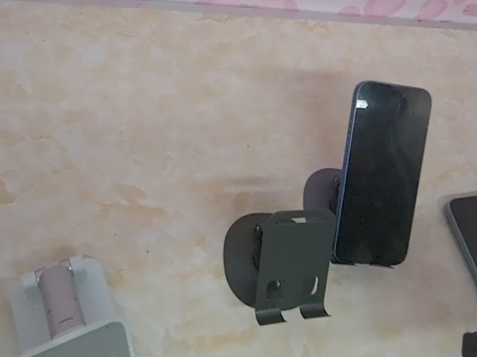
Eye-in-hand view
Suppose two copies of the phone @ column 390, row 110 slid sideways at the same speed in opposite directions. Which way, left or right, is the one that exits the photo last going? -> left
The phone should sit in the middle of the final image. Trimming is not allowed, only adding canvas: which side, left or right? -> right
